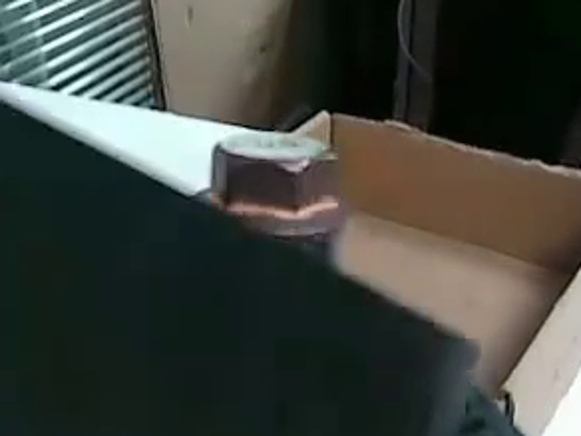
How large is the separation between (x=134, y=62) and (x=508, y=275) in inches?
31.43

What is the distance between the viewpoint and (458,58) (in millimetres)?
884

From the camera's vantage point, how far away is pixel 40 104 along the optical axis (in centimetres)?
59.5

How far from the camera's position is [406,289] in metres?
0.403

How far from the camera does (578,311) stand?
0.323 metres

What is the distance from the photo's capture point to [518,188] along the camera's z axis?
15.67 inches

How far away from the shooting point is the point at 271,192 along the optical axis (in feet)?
0.390

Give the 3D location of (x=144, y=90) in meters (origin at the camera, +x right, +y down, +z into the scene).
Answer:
(-0.187, -0.163, 1.139)

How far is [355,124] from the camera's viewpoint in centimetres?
42.5

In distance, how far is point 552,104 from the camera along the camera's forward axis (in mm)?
879

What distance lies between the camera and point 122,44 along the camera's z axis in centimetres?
109.5

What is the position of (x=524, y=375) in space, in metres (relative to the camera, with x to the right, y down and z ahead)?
(0.071, 0.048, 0.274)

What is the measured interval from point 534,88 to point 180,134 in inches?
17.36

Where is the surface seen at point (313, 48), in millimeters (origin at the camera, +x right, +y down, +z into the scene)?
(39, -291, 1530)
